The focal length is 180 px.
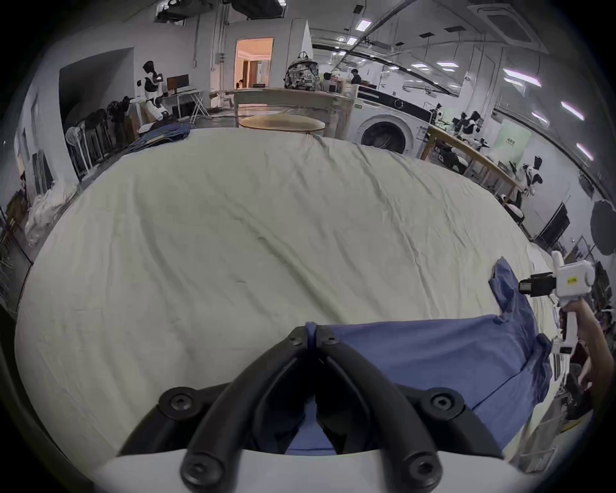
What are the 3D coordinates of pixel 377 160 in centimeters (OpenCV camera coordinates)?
(23.7, -29.4, 55.3)

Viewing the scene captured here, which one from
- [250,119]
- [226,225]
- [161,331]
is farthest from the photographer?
[250,119]

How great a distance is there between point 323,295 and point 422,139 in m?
1.456

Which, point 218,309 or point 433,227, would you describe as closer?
point 218,309

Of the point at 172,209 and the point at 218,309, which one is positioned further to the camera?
the point at 172,209

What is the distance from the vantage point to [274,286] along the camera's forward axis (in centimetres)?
21.2

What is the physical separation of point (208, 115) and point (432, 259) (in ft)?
16.183

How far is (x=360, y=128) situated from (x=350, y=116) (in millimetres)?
114

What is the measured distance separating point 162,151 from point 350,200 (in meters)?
0.617

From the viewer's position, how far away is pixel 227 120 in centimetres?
312.1

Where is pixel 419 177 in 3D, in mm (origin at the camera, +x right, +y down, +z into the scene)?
(382, -238, 527)

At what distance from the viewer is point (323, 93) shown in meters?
0.969

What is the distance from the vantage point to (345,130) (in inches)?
43.30

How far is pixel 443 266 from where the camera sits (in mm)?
278

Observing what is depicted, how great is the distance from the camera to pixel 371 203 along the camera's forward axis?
36.2 centimetres

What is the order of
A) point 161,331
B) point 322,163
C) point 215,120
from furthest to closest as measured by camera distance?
point 215,120
point 322,163
point 161,331

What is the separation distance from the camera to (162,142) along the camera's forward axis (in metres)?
0.470

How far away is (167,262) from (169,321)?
0.277 ft

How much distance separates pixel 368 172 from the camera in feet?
1.539

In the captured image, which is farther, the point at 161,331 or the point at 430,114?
the point at 430,114

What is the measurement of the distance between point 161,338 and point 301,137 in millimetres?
725

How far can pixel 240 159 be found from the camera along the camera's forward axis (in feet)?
1.371

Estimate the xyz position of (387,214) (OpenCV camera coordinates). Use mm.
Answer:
(162, -65, 346)
